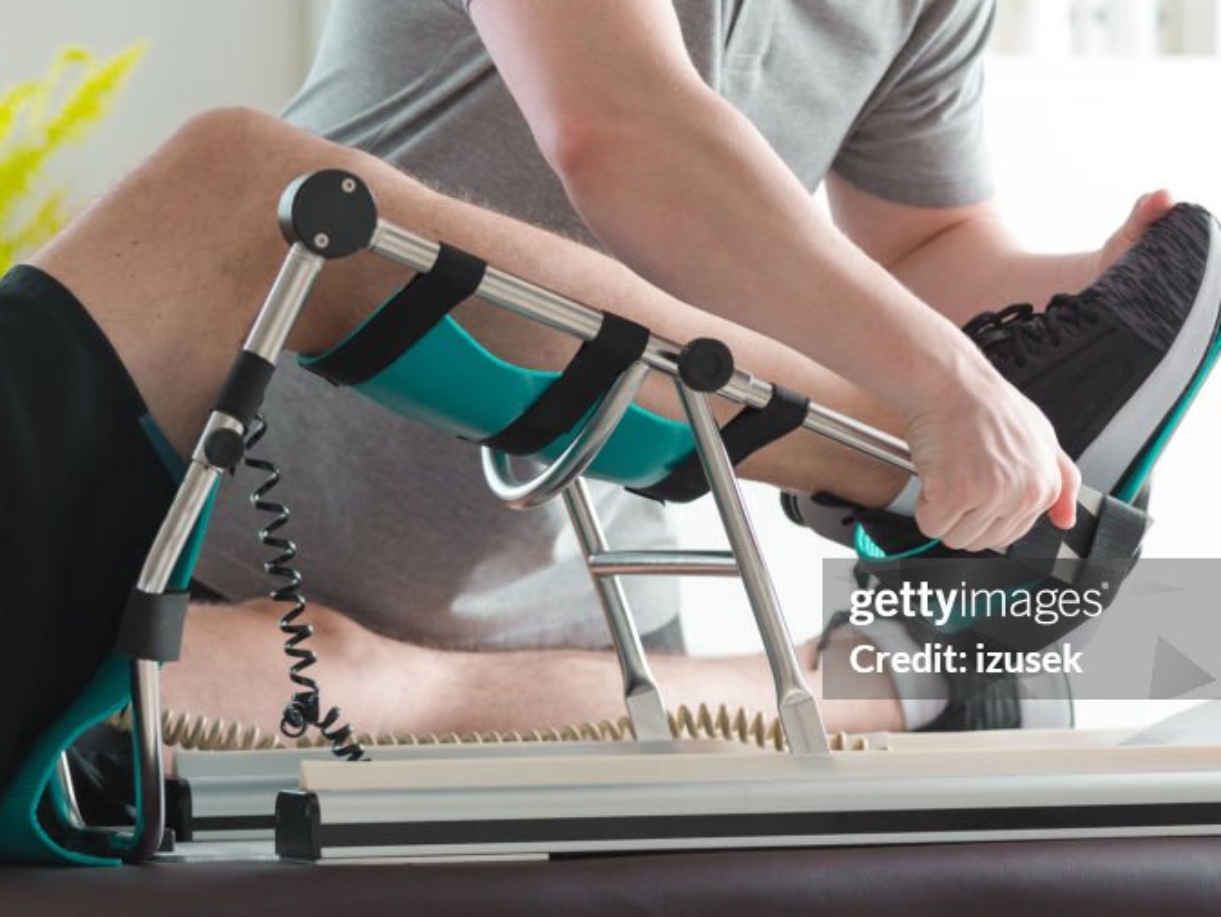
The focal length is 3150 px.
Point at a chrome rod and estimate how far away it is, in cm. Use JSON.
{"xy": [187, 521], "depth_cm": 169.3}
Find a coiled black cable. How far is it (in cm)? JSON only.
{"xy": [296, 608], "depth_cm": 187.5}
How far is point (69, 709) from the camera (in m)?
1.76
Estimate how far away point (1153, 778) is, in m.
1.84
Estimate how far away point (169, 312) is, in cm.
176.6
